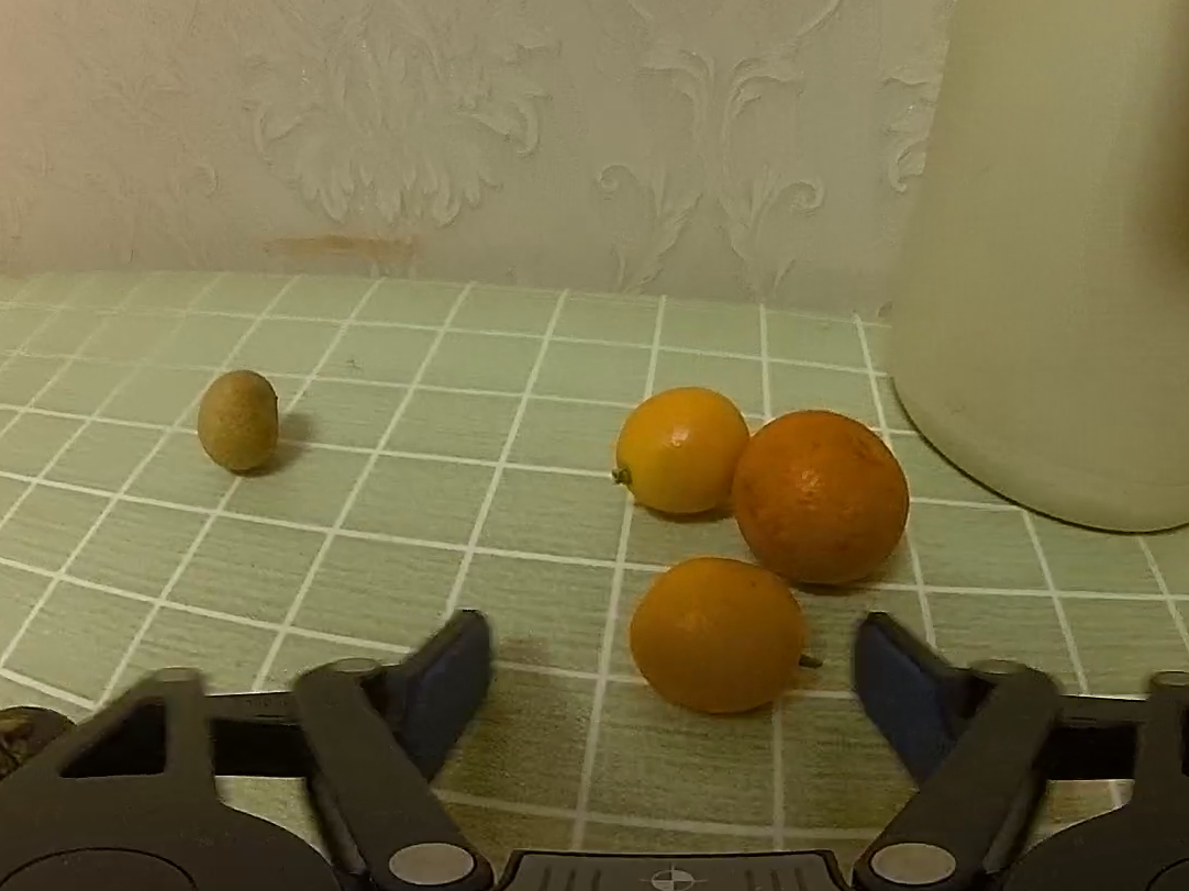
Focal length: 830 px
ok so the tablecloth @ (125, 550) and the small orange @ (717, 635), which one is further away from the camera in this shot the tablecloth
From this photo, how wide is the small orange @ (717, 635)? About 4cm, judging by the image.
